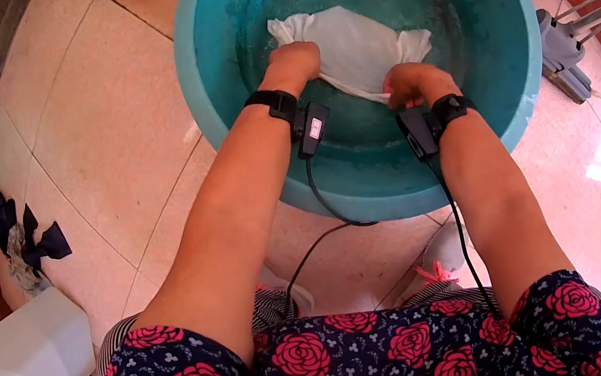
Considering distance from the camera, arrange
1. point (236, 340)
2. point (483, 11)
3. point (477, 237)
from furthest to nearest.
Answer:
point (483, 11) → point (477, 237) → point (236, 340)

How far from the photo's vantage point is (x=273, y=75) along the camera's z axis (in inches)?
13.43

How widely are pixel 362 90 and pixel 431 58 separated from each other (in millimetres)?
149

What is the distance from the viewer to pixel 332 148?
1.647 feet

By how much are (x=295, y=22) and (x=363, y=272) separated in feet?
1.66

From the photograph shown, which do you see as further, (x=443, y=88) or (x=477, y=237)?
(x=443, y=88)

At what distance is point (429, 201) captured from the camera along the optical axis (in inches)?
14.04

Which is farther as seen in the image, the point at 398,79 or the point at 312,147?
the point at 398,79

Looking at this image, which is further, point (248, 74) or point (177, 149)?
point (177, 149)

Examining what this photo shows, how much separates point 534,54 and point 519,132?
0.13 meters

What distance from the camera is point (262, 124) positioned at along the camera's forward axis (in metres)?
0.30

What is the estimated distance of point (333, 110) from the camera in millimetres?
494

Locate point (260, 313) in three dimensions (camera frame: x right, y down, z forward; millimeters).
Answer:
(-62, 187, 405)

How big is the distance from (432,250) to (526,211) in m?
0.34

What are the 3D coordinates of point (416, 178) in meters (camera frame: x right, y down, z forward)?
(0.159, -0.011, 0.382)

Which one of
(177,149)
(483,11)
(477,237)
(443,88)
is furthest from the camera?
(177,149)

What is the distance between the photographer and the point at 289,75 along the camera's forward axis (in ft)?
1.09

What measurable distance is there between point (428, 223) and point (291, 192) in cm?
33.6

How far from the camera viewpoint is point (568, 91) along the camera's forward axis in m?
0.43

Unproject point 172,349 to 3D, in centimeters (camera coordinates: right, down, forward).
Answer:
(-8.5, 10.6, 15.6)

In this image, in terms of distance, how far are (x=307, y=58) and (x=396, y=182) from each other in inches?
8.12

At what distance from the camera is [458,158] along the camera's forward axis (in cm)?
30.1

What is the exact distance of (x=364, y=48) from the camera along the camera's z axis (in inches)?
18.47
